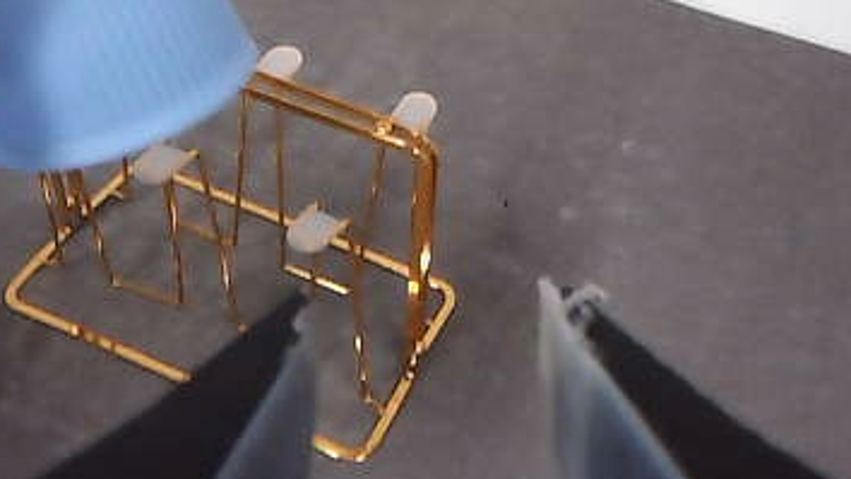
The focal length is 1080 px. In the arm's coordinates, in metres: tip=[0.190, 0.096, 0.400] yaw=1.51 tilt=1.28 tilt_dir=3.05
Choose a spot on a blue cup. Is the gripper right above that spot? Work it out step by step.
Blue cup: at (106, 44)
Spot straight below the gripper: below the picture
Error right in the picture ≈ -0.083 m
Error up in the picture ≈ 0.144 m
Picture right, in the arm's axes = (cos(yaw), sin(yaw)) = (cos(1.51), sin(1.51)) = (0.061, 0.998)
Picture up, in the arm's axes = (-sin(yaw), cos(yaw)) = (-0.998, 0.061)
Move = error right * picture right + error up * picture up = -0.083 * (0.061, 0.998) + 0.144 * (-0.998, 0.061) = (-0.149, -0.074) m
Target = tip + move = (0.190, 0.096) + (-0.149, -0.074) = (0.041, 0.022) m
Distance to move = sqrt((-0.149)^2 + (-0.074)^2) = 0.166 m
Lined up (within 0.02 m)? 0.166 >= 0.02, so no
